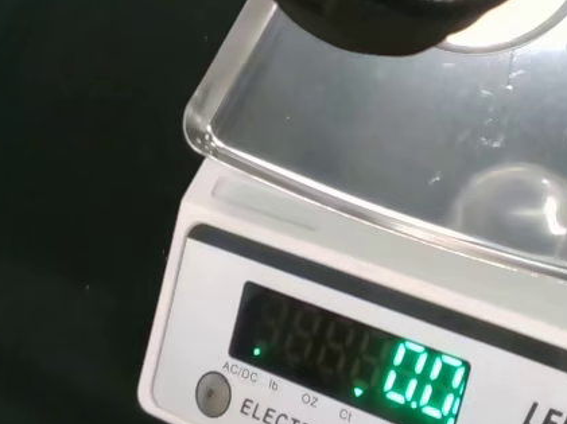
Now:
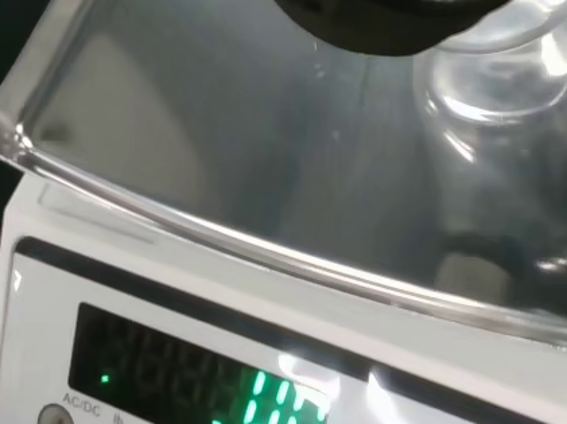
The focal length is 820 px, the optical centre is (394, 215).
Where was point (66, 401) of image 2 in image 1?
[225, 369]
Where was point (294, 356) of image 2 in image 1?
[436, 327]
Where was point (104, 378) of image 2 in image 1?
[256, 351]
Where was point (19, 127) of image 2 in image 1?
[209, 127]
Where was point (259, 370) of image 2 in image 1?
[402, 342]
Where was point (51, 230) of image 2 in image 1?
[223, 218]
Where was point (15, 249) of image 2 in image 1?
[188, 234]
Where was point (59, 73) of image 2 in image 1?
[244, 86]
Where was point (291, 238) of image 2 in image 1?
[446, 224]
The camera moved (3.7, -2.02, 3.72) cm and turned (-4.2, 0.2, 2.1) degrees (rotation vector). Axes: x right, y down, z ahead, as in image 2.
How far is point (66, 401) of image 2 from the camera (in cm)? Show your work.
Match in image 1: (225, 369)
Lens distortion: small
Without the rotation = (225, 369) rotated by (4.2, -0.2, -2.1) degrees = (229, 314)
Shift in x = 229 - 66 = 163 px
Pixels from centre = 229 - 394 = -165 px
Depth = (focal length · move right - pixels from centre · move ahead) / shift = (820 · 3.7 - (-165) · 3.72) / 163 = (3034 - (-613.8)) / 163 = 3647.8 / 163 = 22.4 cm
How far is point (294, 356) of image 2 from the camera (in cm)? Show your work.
Match in image 1: (436, 327)
Lens distortion: small
Without the rotation = (436, 327) rotated by (4.2, -0.2, -2.1) degrees = (436, 265)
Shift in x = 436 - 294 = 142 px
Pixels from centre = 436 - 394 = 42 px
Depth = (focal length · move right - pixels from centre · move ahead) / shift = (820 · 3.7 - 42 · 3.72) / 142 = (3034 - 156.24) / 142 = 2877.76 / 142 = 20.3 cm
